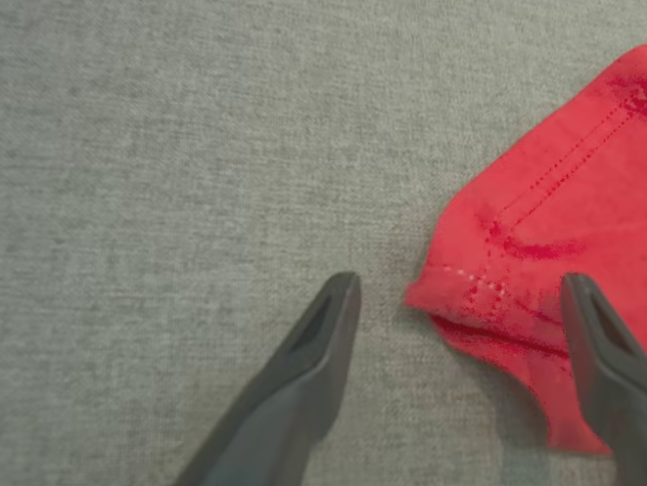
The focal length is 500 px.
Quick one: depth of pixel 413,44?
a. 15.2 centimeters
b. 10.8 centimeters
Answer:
a
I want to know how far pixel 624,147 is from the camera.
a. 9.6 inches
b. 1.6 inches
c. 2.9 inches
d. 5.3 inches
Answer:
d
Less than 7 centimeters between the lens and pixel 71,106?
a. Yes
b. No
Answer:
b
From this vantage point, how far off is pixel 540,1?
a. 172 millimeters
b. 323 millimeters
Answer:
a
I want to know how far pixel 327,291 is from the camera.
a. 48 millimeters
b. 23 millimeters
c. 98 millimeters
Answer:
c
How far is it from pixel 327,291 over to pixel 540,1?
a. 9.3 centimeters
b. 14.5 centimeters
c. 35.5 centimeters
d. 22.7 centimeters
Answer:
b
